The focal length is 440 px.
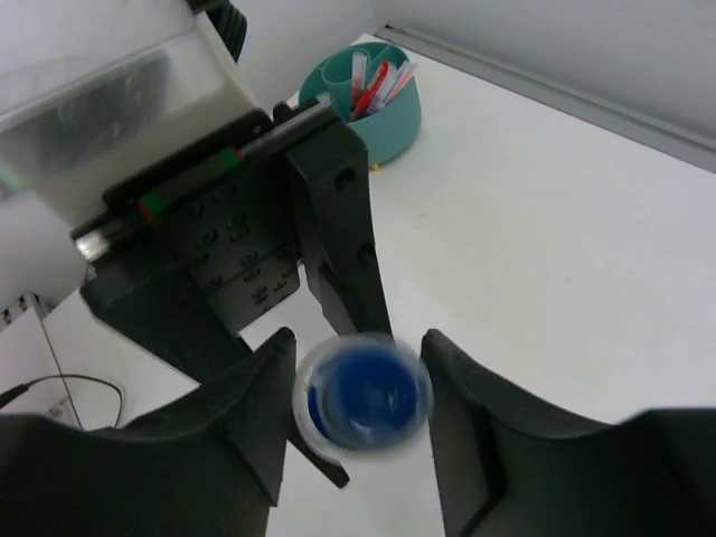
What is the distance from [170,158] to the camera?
11.4 centimetres

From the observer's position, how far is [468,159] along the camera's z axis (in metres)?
0.55

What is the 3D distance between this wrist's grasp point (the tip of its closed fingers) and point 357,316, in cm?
1.0

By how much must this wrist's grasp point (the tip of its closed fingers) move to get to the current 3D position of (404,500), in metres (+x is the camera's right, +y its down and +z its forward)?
(0.039, 0.181, 0.241)

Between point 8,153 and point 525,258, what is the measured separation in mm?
445

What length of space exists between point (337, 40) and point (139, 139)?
81.6 cm

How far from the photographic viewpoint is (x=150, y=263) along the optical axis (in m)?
0.10

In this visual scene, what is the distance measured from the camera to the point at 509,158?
0.53 meters

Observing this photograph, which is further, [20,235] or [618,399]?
[20,235]

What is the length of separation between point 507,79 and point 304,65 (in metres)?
0.38

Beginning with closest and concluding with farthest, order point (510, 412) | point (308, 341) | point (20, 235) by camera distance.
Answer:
1. point (510, 412)
2. point (308, 341)
3. point (20, 235)

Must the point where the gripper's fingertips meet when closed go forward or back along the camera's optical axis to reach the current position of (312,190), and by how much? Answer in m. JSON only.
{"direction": "back", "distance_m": 0.029}

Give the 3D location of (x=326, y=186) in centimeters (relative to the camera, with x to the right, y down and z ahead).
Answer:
(-1.0, -2.4, 12.2)

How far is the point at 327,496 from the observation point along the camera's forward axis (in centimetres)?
41.2

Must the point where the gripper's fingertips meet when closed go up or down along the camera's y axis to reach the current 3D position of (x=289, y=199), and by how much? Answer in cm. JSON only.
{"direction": "up", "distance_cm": 4.6}

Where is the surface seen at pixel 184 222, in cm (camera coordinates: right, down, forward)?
(-4.7, -1.3, 11.5)

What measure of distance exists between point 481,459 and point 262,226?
0.10 m

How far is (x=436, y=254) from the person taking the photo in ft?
1.64

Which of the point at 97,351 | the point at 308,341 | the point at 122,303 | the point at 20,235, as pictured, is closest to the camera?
the point at 122,303

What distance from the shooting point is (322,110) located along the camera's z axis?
124 mm

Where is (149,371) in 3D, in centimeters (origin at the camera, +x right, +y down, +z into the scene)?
(-26.9, 12.7, 55.0)

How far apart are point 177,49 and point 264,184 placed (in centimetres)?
3.9

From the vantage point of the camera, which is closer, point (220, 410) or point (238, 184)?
point (220, 410)

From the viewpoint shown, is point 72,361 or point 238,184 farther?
point 72,361

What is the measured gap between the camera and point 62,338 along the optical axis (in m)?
0.63

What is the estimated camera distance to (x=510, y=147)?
1.768ft

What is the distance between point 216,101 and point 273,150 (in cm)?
1.9
